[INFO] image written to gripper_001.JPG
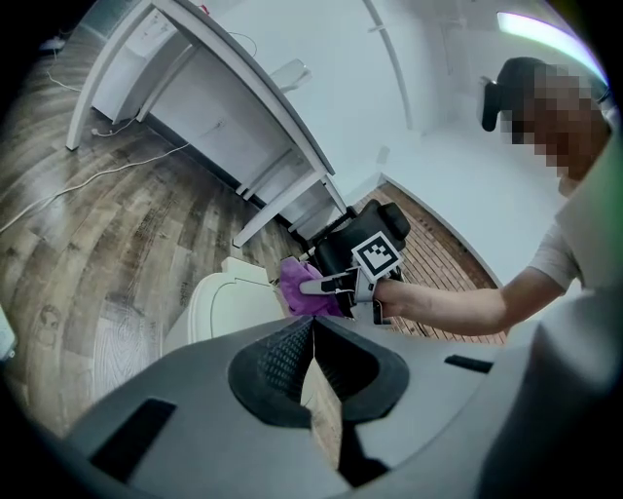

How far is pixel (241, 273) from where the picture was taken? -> 26.7 cm.
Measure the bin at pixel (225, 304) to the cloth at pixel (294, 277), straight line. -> 14.1 cm.
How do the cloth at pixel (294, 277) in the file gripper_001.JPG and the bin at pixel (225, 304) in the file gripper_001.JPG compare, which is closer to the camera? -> The bin.
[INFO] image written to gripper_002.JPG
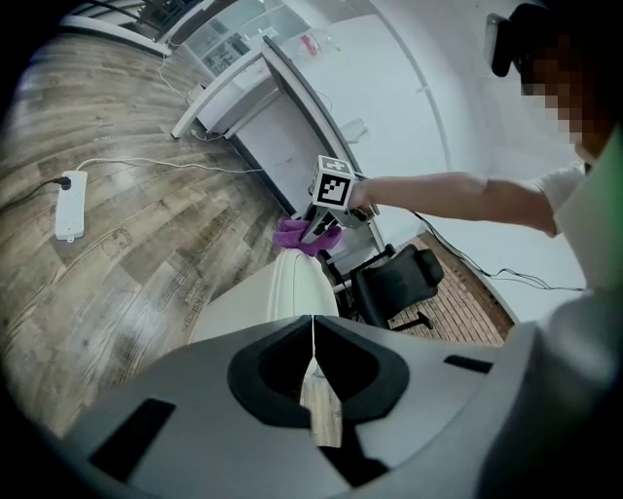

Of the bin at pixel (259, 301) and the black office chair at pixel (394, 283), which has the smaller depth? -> The bin.
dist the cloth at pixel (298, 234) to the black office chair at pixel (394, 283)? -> 116.8 cm.
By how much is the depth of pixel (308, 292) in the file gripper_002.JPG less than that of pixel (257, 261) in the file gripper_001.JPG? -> 71.5 cm.
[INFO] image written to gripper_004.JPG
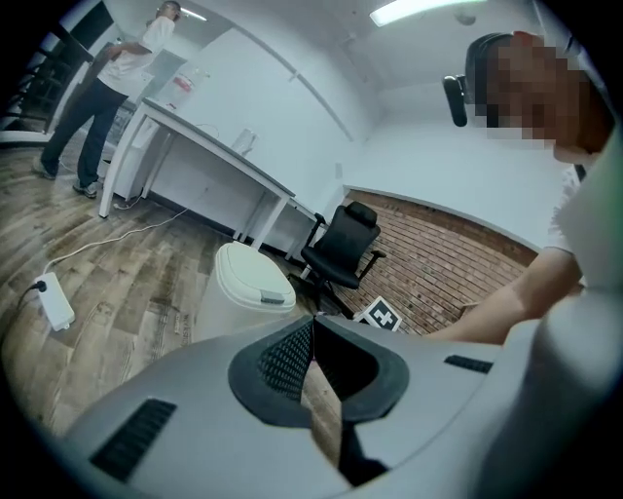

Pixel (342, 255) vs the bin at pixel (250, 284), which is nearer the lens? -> The bin at pixel (250, 284).
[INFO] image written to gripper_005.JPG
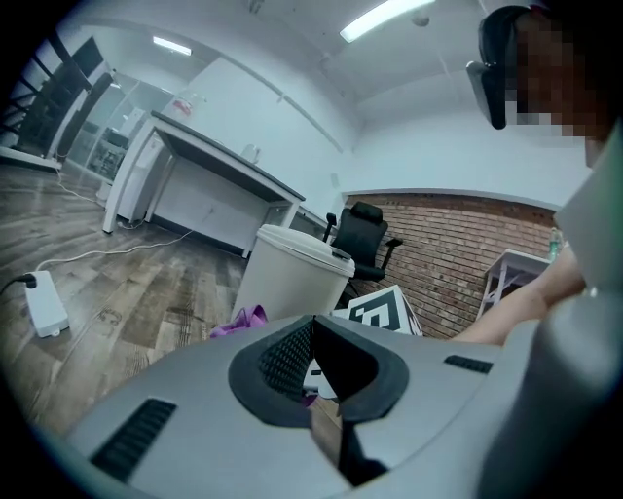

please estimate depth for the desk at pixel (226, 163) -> 77.7 cm.
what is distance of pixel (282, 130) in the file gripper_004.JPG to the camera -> 145.2 cm.
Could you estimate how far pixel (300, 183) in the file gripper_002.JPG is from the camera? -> 150.8 cm.
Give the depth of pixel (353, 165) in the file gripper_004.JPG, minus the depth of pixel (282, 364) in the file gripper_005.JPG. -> 206.9 cm.
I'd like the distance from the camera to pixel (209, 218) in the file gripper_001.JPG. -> 82.1 cm.
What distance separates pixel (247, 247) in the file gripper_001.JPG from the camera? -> 100.0 cm.
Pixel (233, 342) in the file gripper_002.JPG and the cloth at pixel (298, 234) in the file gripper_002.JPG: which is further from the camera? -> The cloth at pixel (298, 234) in the file gripper_002.JPG.
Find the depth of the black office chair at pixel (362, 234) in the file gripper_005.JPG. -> 146.4 cm.
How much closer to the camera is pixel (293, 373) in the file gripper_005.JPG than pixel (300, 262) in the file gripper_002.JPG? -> 24.9 cm.
